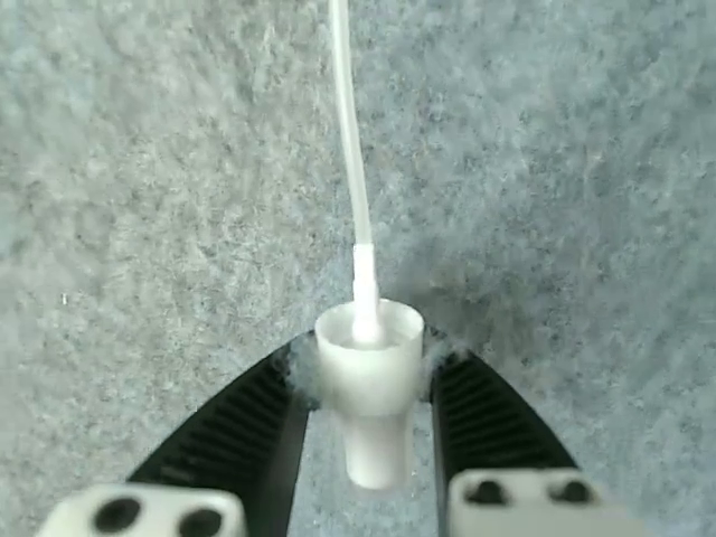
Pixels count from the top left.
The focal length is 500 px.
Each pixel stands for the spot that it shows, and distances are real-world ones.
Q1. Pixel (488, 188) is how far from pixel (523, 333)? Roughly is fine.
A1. 5 centimeters.

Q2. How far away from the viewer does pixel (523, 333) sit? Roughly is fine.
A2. 16 centimeters.

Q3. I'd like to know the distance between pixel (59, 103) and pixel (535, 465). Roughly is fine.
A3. 14 centimeters.

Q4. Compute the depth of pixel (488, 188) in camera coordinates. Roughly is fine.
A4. 14 centimeters.

